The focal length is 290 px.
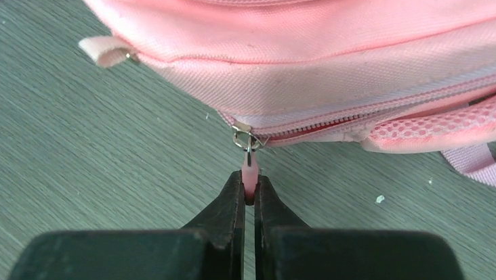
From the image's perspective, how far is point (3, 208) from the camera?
0.208 m

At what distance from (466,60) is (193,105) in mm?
143

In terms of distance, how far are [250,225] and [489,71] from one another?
11.2 cm

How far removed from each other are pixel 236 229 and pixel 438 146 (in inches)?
4.57

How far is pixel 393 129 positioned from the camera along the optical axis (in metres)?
0.145

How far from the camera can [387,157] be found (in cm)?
16.6

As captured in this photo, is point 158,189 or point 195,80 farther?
point 158,189

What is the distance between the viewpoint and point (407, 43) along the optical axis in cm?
10.1

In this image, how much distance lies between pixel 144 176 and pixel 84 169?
4.4 cm

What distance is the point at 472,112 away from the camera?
134 mm

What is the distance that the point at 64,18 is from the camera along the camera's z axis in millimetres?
212

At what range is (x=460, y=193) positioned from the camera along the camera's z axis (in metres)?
0.157

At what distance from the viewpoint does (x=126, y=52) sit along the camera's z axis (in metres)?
0.101

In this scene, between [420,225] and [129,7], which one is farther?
[420,225]

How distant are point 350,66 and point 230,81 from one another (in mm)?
42

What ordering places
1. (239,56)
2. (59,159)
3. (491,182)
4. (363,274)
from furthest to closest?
(59,159), (491,182), (239,56), (363,274)

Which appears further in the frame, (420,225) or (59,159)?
(59,159)

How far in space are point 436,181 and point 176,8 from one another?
158 millimetres

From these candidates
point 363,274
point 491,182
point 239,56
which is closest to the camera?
point 363,274

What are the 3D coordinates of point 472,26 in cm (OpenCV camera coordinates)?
(7.9, -4.0, 10.1)

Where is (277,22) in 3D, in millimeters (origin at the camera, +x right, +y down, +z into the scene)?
(11, -41, 104)

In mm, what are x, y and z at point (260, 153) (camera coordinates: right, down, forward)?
(8, 9, 178)

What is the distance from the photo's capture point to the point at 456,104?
14.0 centimetres
